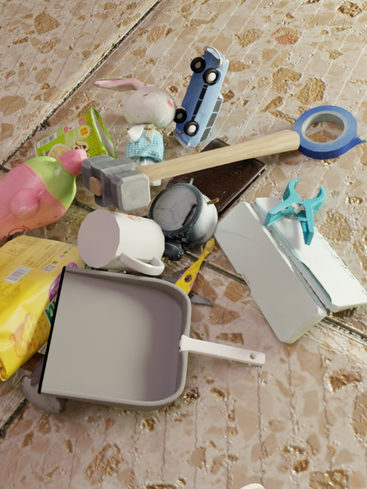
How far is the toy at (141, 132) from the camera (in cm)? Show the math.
Edges: (124, 78), (161, 161)
Real size: about 13.9 cm
Size in the image = sqrt((161 - 124)^2 + (161 - 78)^2) = 91 px
Focal length: about 620 px
Distance from the camera = focal length * real size / size in the image = 620 * 13.9 / 91 = 94.7 cm
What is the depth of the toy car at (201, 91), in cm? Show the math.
Edges: (215, 48), (184, 147)
Real size: about 15.9 cm
Size in the image = sqrt((215 - 184)^2 + (147 - 48)^2) = 104 px
Distance from the camera = focal length * real size / size in the image = 620 * 15.9 / 104 = 94.8 cm
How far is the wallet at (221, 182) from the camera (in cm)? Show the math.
Edges: (166, 187), (265, 165)
Real size: about 14.9 cm
Size in the image = sqrt((265 - 166)^2 + (187 - 165)^2) = 101 px
Distance from the camera = focal length * real size / size in the image = 620 * 14.9 / 101 = 91.5 cm
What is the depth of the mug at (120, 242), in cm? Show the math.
Edges: (77, 236), (164, 247)
Real size: about 11.4 cm
Size in the image = sqrt((164 - 77)^2 + (247 - 236)^2) = 88 px
Distance from the camera = focal length * real size / size in the image = 620 * 11.4 / 88 = 80.3 cm
